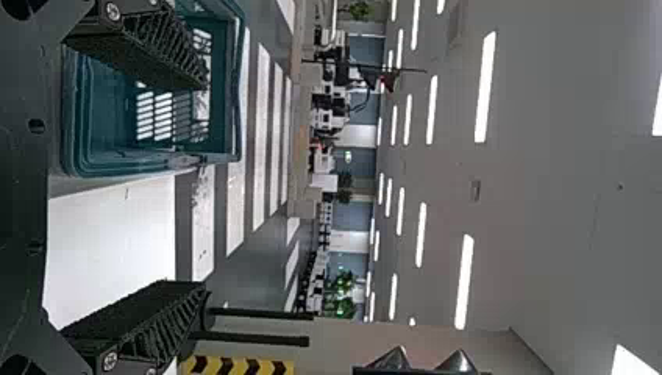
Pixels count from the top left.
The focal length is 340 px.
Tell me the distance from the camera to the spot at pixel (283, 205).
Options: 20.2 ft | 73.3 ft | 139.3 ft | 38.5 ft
20.2 ft

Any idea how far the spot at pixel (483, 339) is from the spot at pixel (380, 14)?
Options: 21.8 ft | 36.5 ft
36.5 ft

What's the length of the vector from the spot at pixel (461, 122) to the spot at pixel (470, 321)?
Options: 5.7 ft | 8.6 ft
8.6 ft

